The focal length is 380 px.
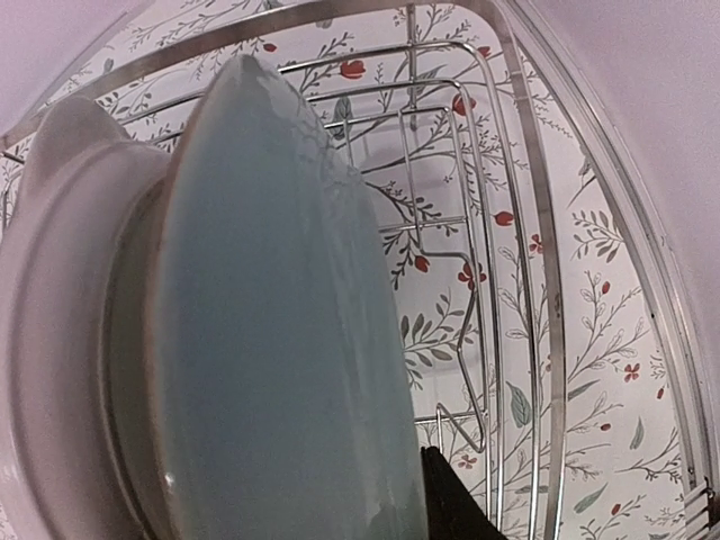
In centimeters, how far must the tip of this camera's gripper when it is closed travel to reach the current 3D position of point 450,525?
3.8

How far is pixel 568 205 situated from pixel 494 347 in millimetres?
99

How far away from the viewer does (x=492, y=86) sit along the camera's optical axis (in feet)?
0.698

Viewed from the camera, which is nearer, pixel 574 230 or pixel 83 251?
pixel 83 251

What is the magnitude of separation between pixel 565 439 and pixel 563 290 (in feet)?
0.338

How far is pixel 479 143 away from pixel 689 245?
0.635 feet

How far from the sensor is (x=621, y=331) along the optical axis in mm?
210

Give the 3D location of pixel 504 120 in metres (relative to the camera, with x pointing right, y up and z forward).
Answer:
(0.088, 0.091, 0.213)

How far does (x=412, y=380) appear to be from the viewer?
0.750ft

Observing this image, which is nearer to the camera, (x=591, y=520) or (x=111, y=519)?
(x=111, y=519)

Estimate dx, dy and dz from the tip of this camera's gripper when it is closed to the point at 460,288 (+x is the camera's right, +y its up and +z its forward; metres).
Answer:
(0.057, 0.040, 0.129)

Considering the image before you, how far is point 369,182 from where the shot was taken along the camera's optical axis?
0.225 metres

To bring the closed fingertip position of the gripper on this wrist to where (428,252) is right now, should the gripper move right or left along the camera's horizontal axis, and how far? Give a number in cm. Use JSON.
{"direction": "right", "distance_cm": 3.7}

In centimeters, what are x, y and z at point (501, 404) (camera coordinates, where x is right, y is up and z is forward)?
(8.8, -8.6, 22.2)

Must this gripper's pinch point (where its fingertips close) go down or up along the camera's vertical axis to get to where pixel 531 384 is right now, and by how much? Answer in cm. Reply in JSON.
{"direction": "down", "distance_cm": 2.1}

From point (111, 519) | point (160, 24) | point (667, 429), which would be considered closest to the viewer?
point (111, 519)

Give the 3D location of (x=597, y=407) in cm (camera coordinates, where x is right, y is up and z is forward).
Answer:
(15.9, -9.4, 21.4)

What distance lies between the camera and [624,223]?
0.695 feet

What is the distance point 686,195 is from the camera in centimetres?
20.3

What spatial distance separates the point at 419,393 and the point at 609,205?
0.561 feet

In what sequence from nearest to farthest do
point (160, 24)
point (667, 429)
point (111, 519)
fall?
point (111, 519) → point (667, 429) → point (160, 24)

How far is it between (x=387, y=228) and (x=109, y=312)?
175 mm

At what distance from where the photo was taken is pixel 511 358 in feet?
0.722

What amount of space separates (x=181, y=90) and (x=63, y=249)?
0.746 ft

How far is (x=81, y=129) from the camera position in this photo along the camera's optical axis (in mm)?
84

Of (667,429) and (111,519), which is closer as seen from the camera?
(111,519)

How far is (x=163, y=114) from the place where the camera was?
0.789ft
